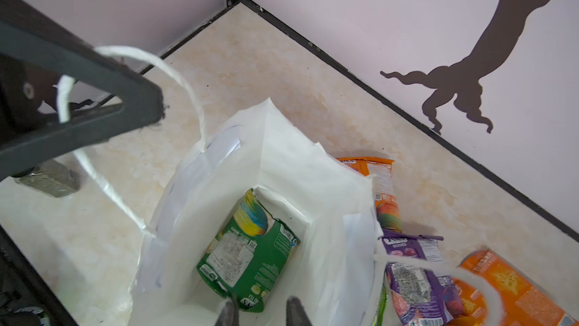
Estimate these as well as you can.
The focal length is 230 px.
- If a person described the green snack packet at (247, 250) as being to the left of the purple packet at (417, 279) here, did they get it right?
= yes
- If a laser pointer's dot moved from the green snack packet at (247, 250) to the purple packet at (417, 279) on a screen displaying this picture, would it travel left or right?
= right
